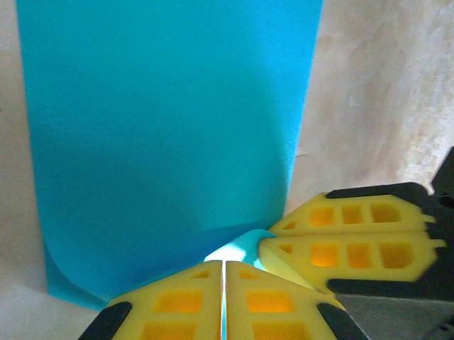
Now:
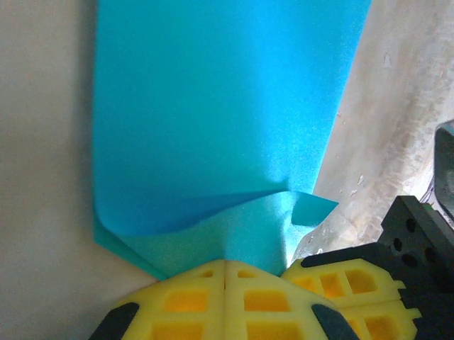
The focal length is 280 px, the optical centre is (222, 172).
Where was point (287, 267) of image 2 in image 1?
hidden
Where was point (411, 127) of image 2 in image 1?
[398, 153]
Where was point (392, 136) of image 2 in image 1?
[376, 164]
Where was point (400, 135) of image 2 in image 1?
[386, 162]
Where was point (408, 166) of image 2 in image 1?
hidden
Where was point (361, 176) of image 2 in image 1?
hidden
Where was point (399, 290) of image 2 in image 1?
moved
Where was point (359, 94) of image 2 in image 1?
[324, 133]
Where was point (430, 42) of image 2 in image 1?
[401, 75]
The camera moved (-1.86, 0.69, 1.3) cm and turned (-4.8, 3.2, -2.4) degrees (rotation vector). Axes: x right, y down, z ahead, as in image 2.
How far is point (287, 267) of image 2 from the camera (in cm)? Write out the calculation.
Match in image 1: hidden, so can't triangulate
Depth by eye ≈ 13.5 cm
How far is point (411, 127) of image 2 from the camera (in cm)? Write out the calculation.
Match in image 1: (398, 153)
Lens distortion: small
With the camera's turn undone = (398, 153) rotated by (4.8, -3.2, 2.4) degrees = (379, 137)
Disparity in x = 379 - 411 = -32 px
Pixels from centre = 379 - 222 = 157 px
Depth = (focal length * move right - pixels from centre * move ahead) / disparity = (280 * (-1.86) - 157 * 1.3) / (-32) = (-520.8 - 204.1) / (-32) = -724.9 / (-32) = 22.7 cm
